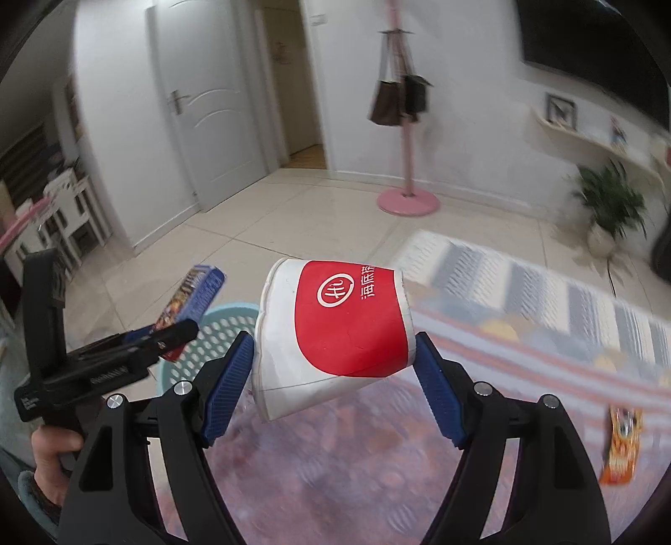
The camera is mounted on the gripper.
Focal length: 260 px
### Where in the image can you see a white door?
(201, 113)

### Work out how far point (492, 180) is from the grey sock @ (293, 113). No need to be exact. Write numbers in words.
grey sock not found

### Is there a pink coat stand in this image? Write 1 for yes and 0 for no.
1

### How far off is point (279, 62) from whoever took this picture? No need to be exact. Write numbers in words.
two hundred sixteen centimetres

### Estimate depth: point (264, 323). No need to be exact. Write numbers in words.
twelve centimetres

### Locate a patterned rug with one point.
(378, 461)

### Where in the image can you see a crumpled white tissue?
no crumpled white tissue in view

